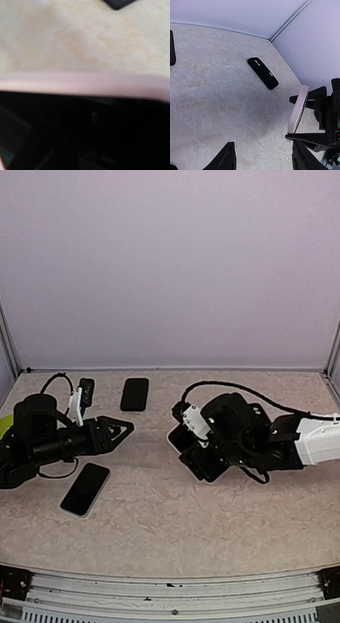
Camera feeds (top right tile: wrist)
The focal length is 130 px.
Input: Tell me which of the pink phone case located at 297,108 and the point at 273,77 is more distant from the lens.
Output: point at 273,77
Input: how far past the point at 182,133 is the point at 332,34, depth-wise
In centimeters, please.
Output: 39
Input: How far is it from the pink phone case located at 297,108 over to the point at 190,55, in centimeters?
Output: 33
Input: Tell me how far it is between the point at 226,163 and the point at 191,146. In centimeters, please.
Output: 18
Input: please estimate depth for the point at 191,146
In centimeters, please.
Output: 20
Input: camera to the point at 278,90 distance pls
In centimeters, please.
Output: 50
Input: depth of the point at 190,55
In centimeters, please.
Output: 33
Input: What's the range from the camera to the point at 226,163, in centimeters?
Output: 7
